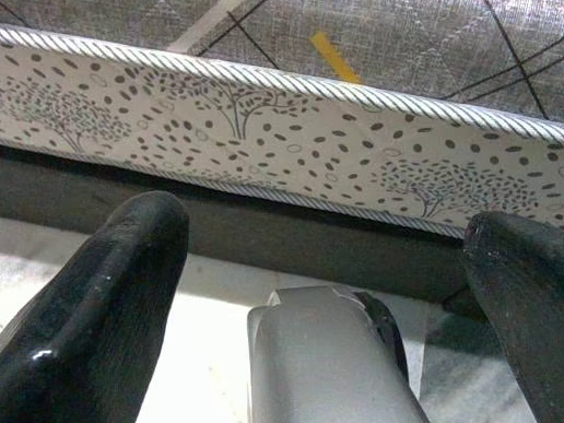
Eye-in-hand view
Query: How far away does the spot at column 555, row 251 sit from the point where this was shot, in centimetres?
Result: 7.0 centimeters
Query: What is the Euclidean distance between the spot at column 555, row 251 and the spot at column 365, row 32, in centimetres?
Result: 16.4 centimeters
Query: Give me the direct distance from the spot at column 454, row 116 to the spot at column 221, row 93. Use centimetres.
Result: 12.8 centimeters
